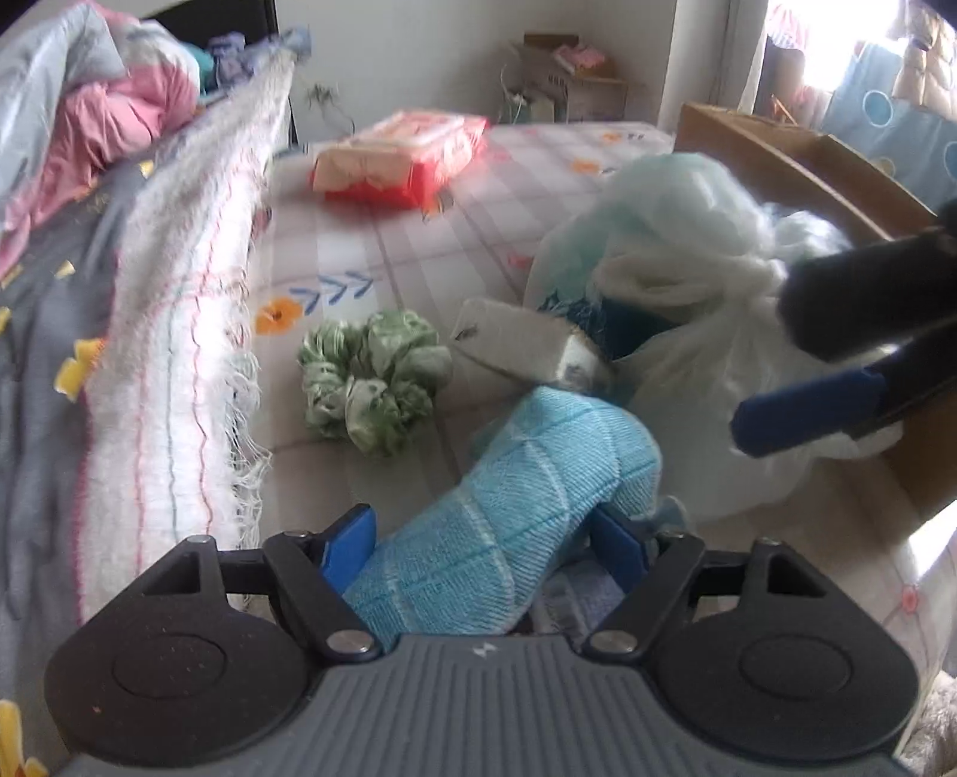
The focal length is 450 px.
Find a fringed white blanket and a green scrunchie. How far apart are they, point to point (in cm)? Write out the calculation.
Fringed white blanket: pixel (174, 468), depth ≈ 13.6 cm
Green scrunchie: pixel (374, 379), depth ≈ 21.2 cm
Gap in the image plane ≈ 7.2 cm
Depth gap = 21.2 - 13.6 = 7.6 cm
Straight-line distance = √(gap in the image plane² + depth gap²) = √(7.2² + 7.6²) = 10.5 cm
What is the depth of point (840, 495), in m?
0.204
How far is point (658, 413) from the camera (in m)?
0.186
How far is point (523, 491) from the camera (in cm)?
13.3
